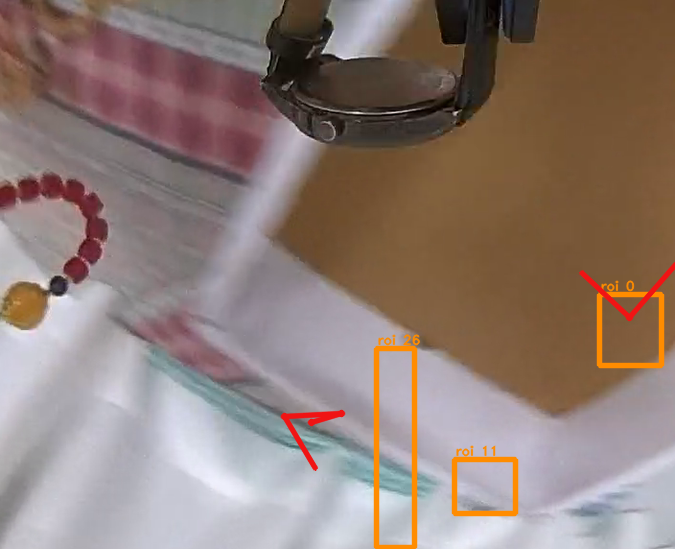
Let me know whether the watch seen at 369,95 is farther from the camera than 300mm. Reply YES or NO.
NO

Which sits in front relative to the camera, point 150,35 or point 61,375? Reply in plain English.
That would be point 150,35.

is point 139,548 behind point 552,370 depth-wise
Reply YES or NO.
YES

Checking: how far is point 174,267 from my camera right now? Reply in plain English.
It's 562mm away.

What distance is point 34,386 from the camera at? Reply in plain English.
Point 34,386 sits about 543mm away.

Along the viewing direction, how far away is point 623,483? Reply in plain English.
I'd estimate 371mm.

